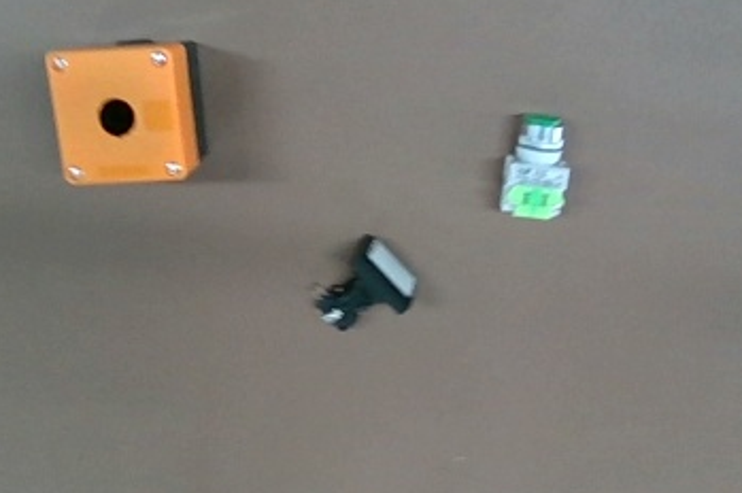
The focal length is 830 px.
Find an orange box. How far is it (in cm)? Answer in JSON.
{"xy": [128, 96], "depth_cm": 47.3}
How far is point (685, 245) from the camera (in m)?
0.563
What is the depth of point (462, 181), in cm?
54.9
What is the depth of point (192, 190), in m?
0.549
